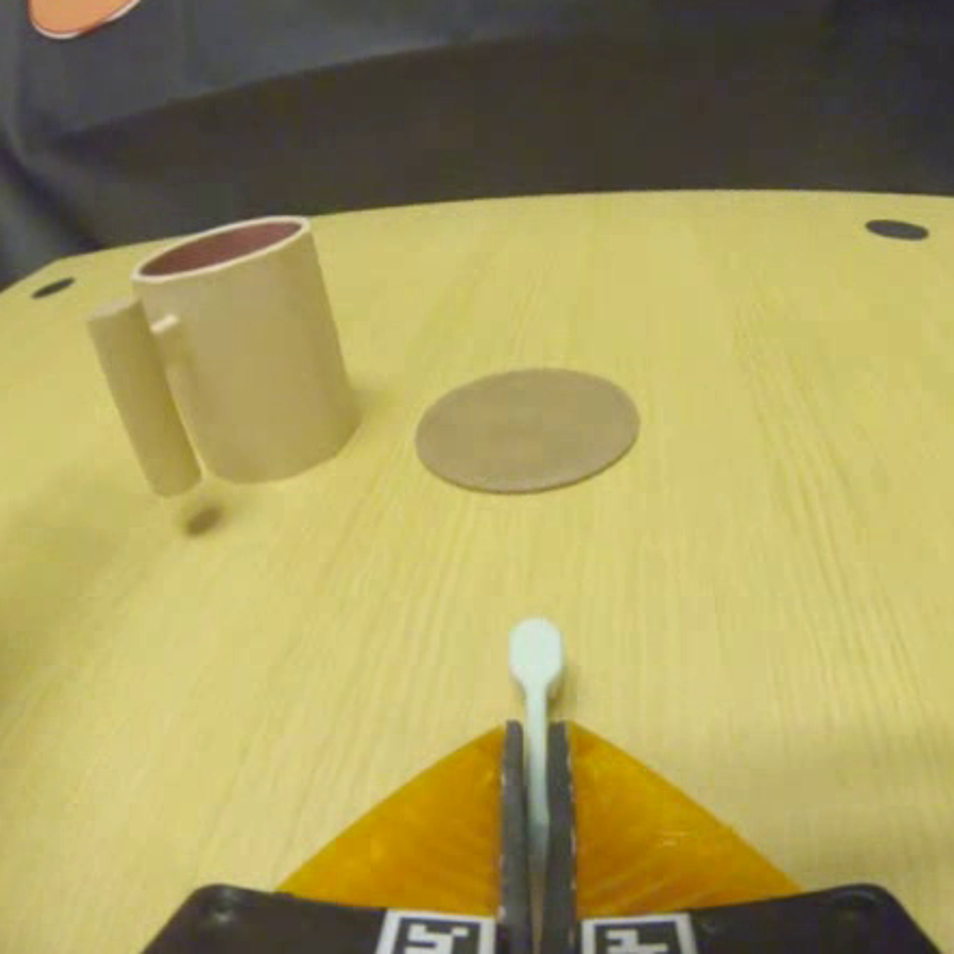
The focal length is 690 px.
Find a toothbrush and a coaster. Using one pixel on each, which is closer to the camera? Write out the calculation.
Toothbrush: at (535, 731), depth ≈ 13.1 cm
Coaster: at (526, 429), depth ≈ 25.8 cm
Compare the depths: 13.1 < 25.8
Answer: toothbrush
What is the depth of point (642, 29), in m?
0.492
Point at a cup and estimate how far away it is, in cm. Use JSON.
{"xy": [253, 354], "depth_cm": 21.8}
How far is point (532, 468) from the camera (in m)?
0.235
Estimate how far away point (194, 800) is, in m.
0.125
